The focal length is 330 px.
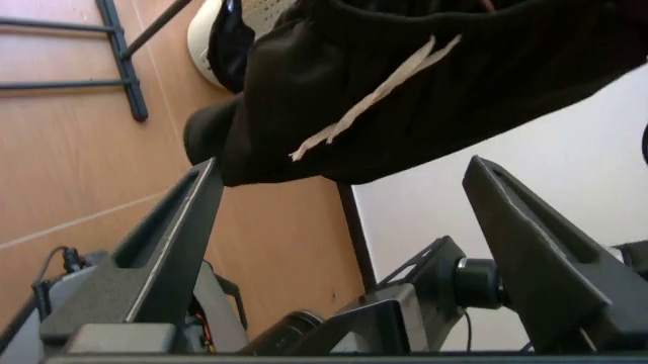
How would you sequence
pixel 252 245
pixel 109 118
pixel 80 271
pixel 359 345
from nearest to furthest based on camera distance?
pixel 359 345
pixel 80 271
pixel 109 118
pixel 252 245

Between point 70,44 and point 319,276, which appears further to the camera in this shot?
point 319,276

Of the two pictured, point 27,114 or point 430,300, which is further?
point 27,114

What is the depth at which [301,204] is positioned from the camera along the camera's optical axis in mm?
1538

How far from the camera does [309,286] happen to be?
5.013 feet

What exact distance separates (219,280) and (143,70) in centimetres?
70.6

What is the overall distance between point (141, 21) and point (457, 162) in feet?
4.112

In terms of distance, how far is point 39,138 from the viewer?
2.711ft

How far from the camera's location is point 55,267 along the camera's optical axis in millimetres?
809

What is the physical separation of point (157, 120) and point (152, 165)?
14.9 cm

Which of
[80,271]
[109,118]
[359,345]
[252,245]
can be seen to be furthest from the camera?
[252,245]

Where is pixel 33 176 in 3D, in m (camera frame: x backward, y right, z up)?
(-0.810, -0.716, 0.015)

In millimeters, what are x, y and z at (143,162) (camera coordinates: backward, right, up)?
(-1015, -553, 63)

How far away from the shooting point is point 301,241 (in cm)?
151.5

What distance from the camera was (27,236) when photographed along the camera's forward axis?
79.0 cm

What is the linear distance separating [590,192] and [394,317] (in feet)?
3.595

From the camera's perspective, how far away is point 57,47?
88.0 cm

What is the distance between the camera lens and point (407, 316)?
462mm

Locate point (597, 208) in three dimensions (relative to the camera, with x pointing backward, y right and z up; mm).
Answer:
(-1139, 966, -92)

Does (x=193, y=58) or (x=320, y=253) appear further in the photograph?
(x=320, y=253)

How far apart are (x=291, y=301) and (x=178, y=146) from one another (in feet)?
2.647

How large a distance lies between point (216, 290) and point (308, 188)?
73.8cm

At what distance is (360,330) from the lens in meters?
0.433
